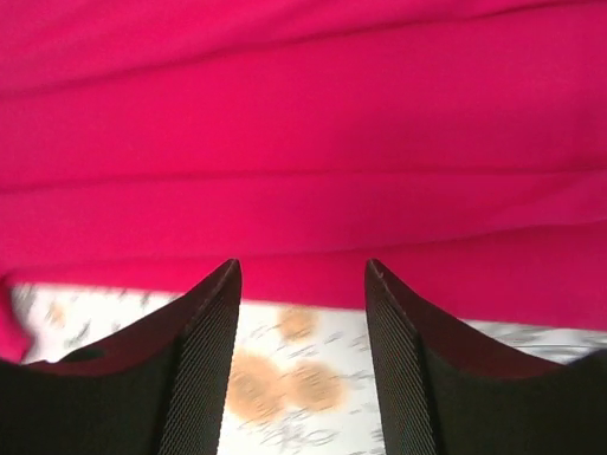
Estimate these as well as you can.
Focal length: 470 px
Operator: For my depth test, please say which of the spot at pixel (576, 105) and the spot at pixel (252, 306) is the farther object. Return JSON.
Robot: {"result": "spot at pixel (252, 306)"}
Operator: For my depth test, please say which of the spot at pixel (456, 160) and the spot at pixel (238, 431) is the farther object. Return JSON.
Robot: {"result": "spot at pixel (238, 431)"}
Operator: For my depth test, please say which of the spot at pixel (412, 142) and the spot at pixel (187, 75) is the farther object. Return JSON.
Robot: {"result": "spot at pixel (187, 75)"}
Operator: Guess how far the spot at pixel (312, 90) is from the lens. Give it in inches. Return JSON.
Robot: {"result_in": 9.0}
Operator: Measure the straight-line distance from the spot at pixel (252, 306) to the spot at pixel (187, 75). Give it in inches. Return JSON.
Robot: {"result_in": 5.3}
Operator: Distance, the spot at pixel (312, 90) to the spot at pixel (412, 142) (inches)? Return JSON.
Robot: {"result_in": 2.2}
Operator: How far from the spot at pixel (238, 431) is the spot at pixel (576, 105) (inches)? Return JSON.
Robot: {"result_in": 10.0}
